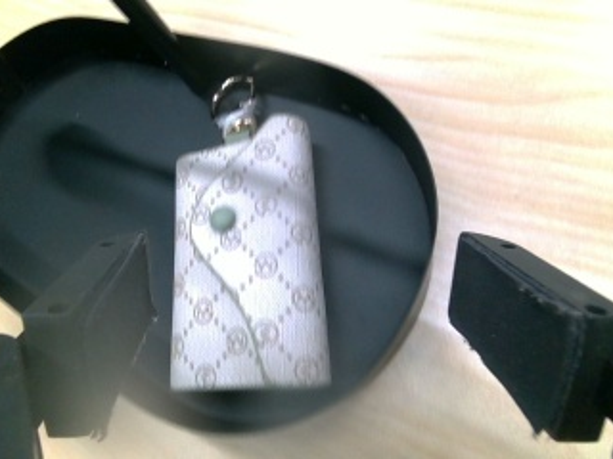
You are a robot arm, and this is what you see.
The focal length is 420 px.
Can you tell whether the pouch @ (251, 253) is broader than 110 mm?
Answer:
No.
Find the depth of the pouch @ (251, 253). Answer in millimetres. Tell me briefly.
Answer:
From where the picture was taken, the pouch @ (251, 253) is about 154 mm away.
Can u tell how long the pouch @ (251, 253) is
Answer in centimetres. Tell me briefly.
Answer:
At its longest, the pouch @ (251, 253) measures roughly 10.2 cm.
